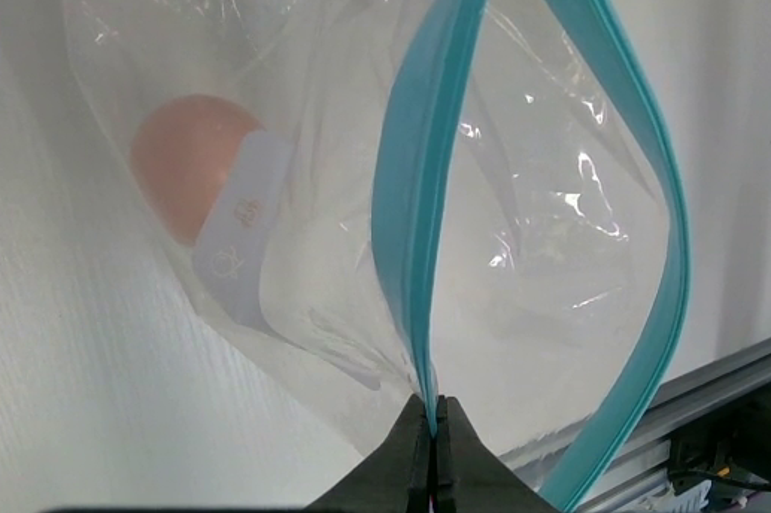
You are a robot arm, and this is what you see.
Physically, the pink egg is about 5.4 centimeters in length.
